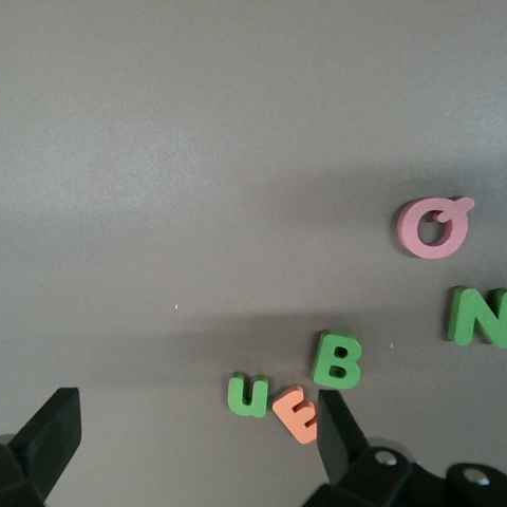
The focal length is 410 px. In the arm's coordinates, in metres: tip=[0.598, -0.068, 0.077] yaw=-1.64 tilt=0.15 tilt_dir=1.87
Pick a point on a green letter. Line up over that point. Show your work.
Green letter: pixel (496, 321)
Where the gripper would land: (226, 341)
Offset right in the image ≈ 0.146 m
Offset up in the image ≈ 0.018 m
Image right, in the arm's axes = (cos(yaw), sin(yaw)) = (cos(-1.64), sin(-1.64)) = (-0.069, -0.998)
Image up, in the arm's axes = (-sin(yaw), cos(yaw)) = (0.998, -0.069)
Move = offset right × image right + offset up × image up = 0.146 × (-0.069, -0.998) + 0.018 × (0.998, -0.069) = (0.008, -0.147) m
New position = tip + move = (0.598, -0.068) + (0.008, -0.147) = (0.606, -0.215) m
Distance to move = √(0.008² + (-0.147)²) = 0.147 m
Lined up before the move (within 0.02 m)? 0.147 ≥ 0.02, so no
